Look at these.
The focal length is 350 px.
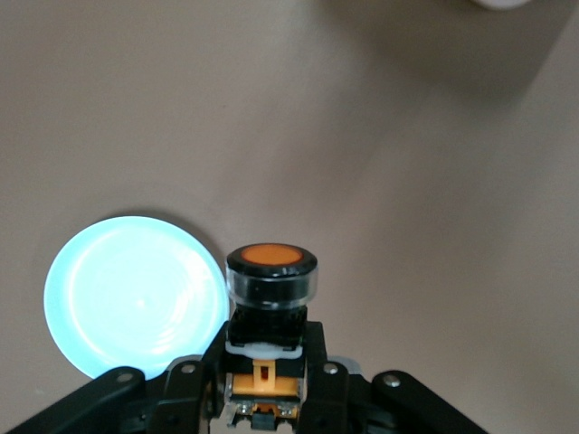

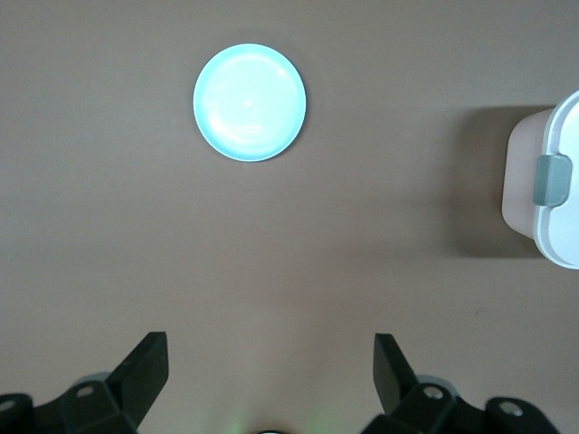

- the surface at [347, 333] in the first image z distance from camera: 38.8 cm.
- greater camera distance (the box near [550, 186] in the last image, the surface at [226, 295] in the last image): The surface at [226, 295] in the last image.
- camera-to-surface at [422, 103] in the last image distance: 57.5 cm.
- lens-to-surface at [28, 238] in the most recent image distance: 65.0 cm.
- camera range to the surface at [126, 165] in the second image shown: 61.7 cm.
